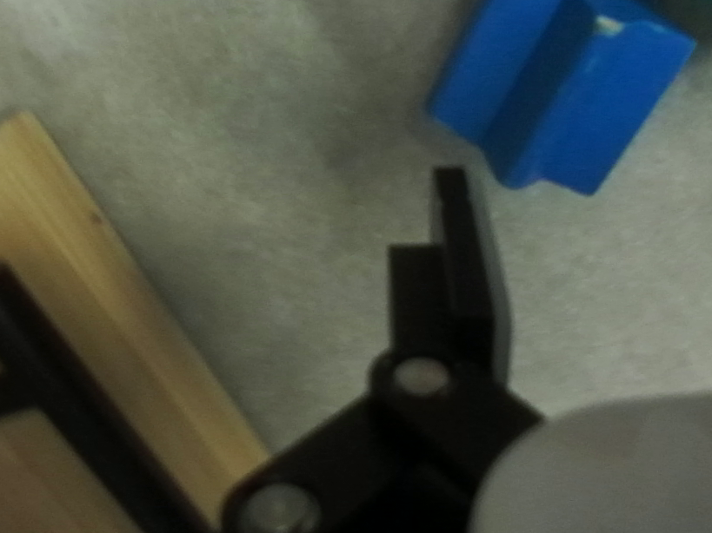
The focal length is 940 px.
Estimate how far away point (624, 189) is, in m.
0.230
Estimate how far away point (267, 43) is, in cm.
23.1
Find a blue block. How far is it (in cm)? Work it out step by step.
Pixel: (564, 84)
Endpoints: (474, 17), (638, 131)
Span in the image = sqrt((638 - 474)^2 + (131 - 17)^2) = 200 px
True span ≈ 4.0 cm
Depth = focal length * true span / span in the image = 940 * 4.0 / 200 = 18.8 cm
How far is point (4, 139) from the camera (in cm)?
23.7
